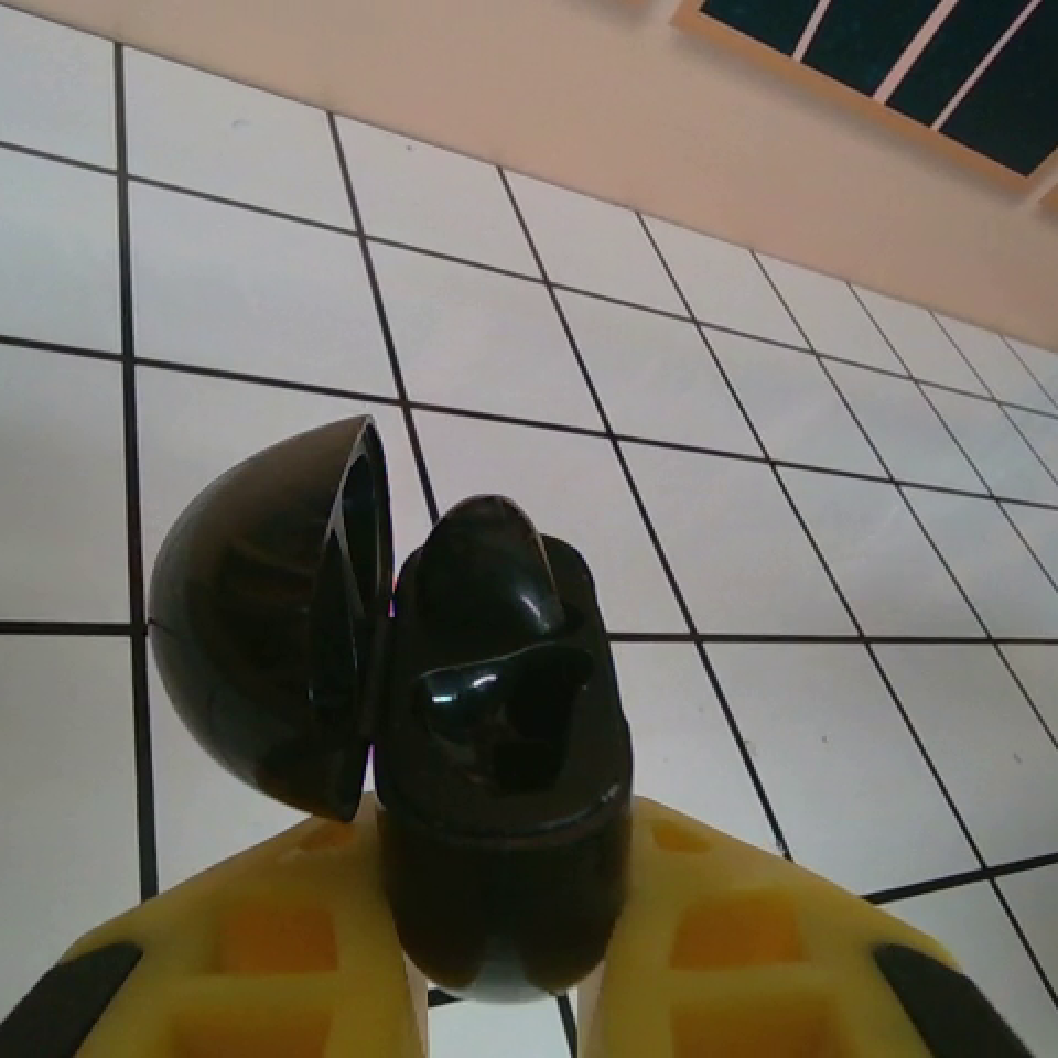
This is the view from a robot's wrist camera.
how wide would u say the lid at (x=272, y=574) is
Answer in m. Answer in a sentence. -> The lid at (x=272, y=574) is roughly 0.020 metres across.
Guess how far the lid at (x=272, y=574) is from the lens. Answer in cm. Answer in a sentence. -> The lid at (x=272, y=574) sits 6.5 centimetres from the camera.
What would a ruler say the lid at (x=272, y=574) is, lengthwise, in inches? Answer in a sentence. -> The physical length of the lid at (x=272, y=574) comes to roughly 1.2 inches.
